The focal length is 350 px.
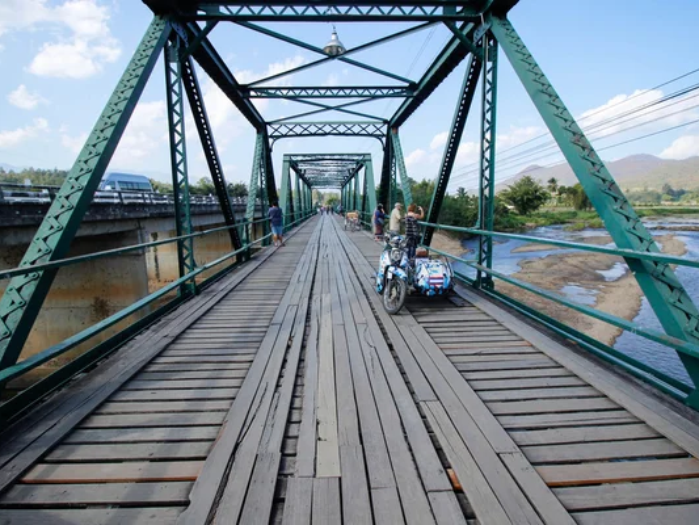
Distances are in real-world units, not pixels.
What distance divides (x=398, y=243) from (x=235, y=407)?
3.59 meters

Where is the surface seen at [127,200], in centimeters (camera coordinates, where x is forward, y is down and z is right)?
(1934, -348, -1246)

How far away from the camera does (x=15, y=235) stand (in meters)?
9.36

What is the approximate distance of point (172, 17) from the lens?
5.58 meters

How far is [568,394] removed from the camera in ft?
8.93

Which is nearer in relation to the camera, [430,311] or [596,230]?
[430,311]

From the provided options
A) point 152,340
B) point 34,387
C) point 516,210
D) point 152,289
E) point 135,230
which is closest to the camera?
point 34,387

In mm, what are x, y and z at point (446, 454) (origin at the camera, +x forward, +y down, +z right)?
(2052, 1109, 557)

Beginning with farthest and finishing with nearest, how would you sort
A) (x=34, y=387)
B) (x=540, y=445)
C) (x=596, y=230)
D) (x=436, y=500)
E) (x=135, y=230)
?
1. (x=596, y=230)
2. (x=135, y=230)
3. (x=34, y=387)
4. (x=540, y=445)
5. (x=436, y=500)

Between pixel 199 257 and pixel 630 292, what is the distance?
3076cm

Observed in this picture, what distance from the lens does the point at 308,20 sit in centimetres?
631

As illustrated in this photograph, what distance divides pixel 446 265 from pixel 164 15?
19.5 ft

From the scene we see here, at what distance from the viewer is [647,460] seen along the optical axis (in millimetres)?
2046

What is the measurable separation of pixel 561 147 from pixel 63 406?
531 centimetres

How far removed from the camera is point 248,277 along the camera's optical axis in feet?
24.3

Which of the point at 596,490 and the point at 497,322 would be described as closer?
the point at 596,490

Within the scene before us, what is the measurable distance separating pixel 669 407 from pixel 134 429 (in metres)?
3.61

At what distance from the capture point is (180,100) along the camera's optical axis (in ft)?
19.1

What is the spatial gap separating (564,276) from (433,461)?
22133mm

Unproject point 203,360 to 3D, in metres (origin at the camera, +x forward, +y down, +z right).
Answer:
(3.36, 0.95, -1.41)

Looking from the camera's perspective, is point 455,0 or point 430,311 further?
point 455,0

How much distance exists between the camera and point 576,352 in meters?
3.45

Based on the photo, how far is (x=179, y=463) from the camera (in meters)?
1.96
